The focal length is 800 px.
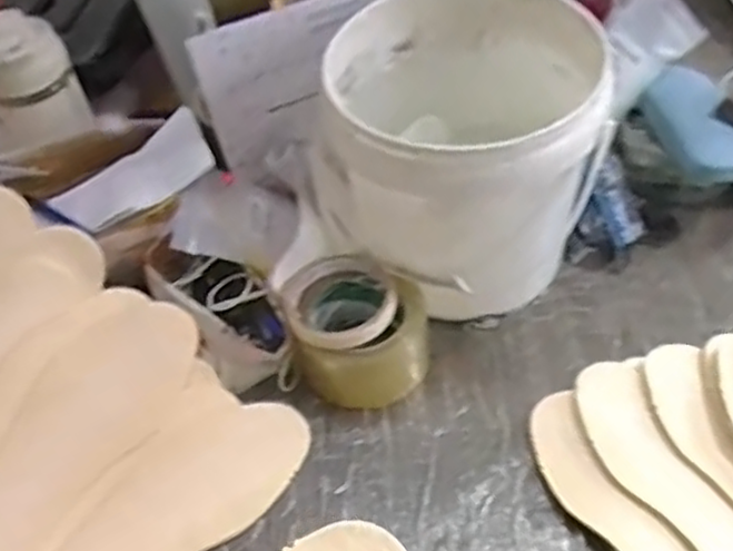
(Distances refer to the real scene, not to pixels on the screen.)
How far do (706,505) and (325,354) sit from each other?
0.992 feet

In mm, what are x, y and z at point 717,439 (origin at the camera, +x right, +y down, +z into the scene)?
(255, 119, 557)

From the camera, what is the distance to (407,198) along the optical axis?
23.55 inches

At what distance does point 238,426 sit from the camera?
0.630m

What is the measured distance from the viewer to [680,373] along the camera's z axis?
23.75 inches

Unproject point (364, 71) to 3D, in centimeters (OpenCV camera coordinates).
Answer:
(-0.1, -16.1, 68.2)

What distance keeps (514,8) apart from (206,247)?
1.054 feet

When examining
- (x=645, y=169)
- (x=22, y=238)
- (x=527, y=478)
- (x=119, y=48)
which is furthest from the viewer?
(x=119, y=48)

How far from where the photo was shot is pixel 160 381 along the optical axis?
0.643m

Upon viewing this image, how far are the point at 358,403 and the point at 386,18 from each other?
308mm

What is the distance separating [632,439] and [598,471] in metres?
0.036

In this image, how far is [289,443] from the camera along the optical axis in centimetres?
62.2

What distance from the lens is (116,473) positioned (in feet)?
1.989

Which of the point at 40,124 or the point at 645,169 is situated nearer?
the point at 645,169

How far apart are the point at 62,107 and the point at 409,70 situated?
0.383m

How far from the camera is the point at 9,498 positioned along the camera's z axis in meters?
0.586

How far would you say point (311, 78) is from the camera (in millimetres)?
706

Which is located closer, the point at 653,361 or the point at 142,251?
the point at 653,361

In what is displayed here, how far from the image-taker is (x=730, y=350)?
601 millimetres

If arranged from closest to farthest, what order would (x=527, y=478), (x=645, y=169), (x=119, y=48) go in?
(x=527, y=478) → (x=645, y=169) → (x=119, y=48)

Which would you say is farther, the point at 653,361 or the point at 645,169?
the point at 645,169

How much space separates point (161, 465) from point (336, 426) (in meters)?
0.140

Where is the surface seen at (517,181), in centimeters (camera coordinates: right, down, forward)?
(10.7, -6.3, 57.5)
